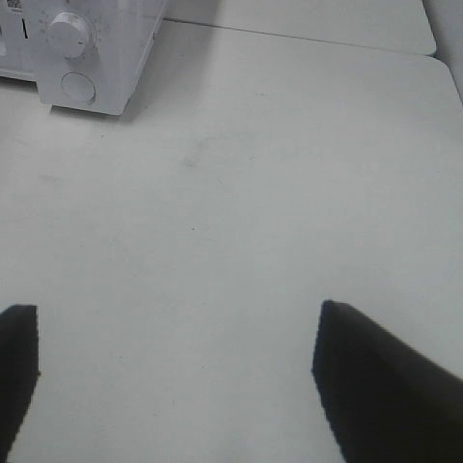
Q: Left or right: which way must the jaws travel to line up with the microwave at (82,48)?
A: left
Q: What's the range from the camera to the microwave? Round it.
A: 45cm
